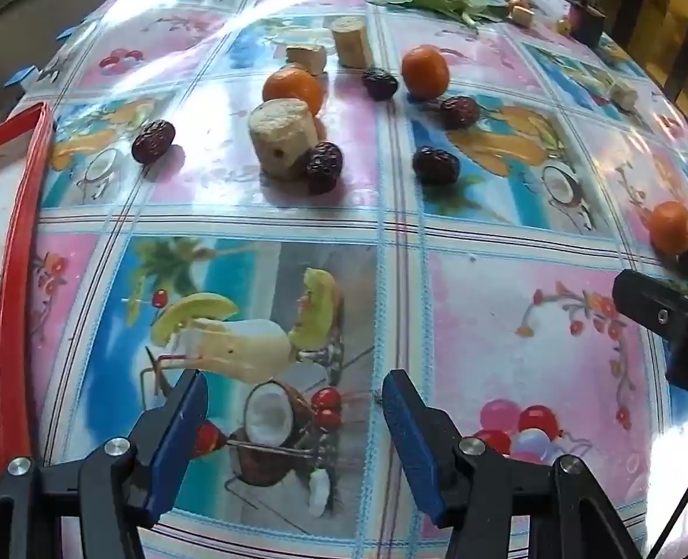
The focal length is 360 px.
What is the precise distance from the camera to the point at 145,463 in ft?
0.21

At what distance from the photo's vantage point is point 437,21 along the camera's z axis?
0.30 metres

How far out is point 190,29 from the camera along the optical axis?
0.28 meters

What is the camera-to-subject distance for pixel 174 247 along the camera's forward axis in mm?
162

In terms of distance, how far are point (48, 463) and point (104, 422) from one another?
0.04 meters

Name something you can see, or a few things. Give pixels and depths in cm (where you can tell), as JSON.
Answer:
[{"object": "red-rimmed white tray", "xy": [24, 237], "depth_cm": 14.1}, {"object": "small dark pot", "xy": [589, 18]}]

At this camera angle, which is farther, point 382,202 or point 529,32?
point 529,32

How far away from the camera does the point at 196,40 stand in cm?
27.5

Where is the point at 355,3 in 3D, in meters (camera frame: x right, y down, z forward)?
(0.025, -0.309, 0.321)

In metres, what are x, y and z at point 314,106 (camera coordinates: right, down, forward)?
(-0.015, -0.100, 0.192)

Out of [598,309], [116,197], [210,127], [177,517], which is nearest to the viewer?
[177,517]

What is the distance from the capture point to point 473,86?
9.32 inches

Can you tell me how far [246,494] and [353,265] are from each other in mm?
104

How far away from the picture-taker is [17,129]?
0.642 ft

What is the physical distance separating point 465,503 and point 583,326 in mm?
127

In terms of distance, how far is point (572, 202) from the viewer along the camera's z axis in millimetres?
186

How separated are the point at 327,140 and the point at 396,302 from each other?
0.11 m

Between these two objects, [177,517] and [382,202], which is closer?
[177,517]
